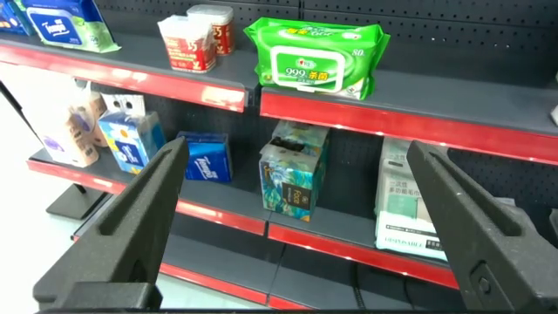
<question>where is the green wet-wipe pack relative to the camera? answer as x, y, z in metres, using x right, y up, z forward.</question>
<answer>(0.059, 0.151, 0.420)</answer>
